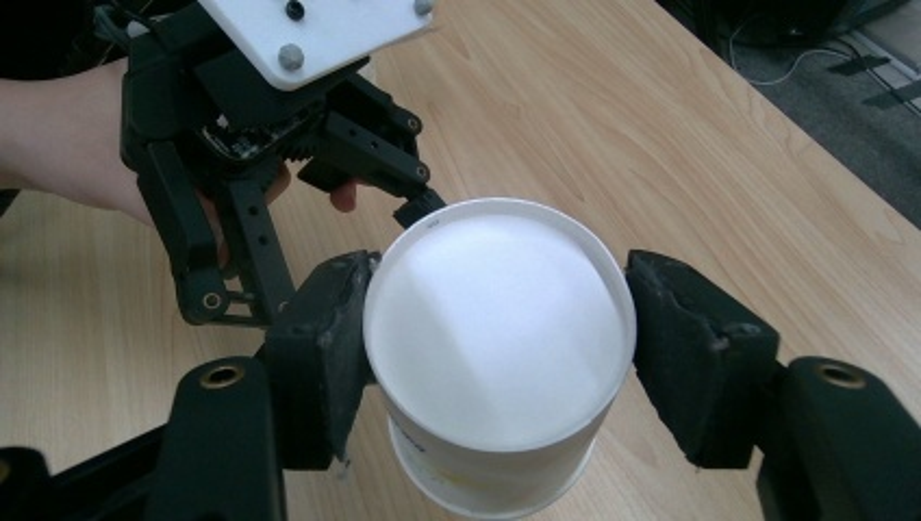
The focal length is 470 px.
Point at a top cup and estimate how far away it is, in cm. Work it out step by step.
Location: (500, 326)
Endpoints: (384, 388), (635, 319)
Size in pixels = sqrt((635 - 384)**2 + (388 - 319)**2) = 260 px
True size ~ 4.7 cm
Depth = focal length * true size / size in pixels = 470 * 4.7 / 260 = 8.5 cm
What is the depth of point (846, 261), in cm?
30.6
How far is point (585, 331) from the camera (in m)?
0.088
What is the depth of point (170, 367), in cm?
28.7
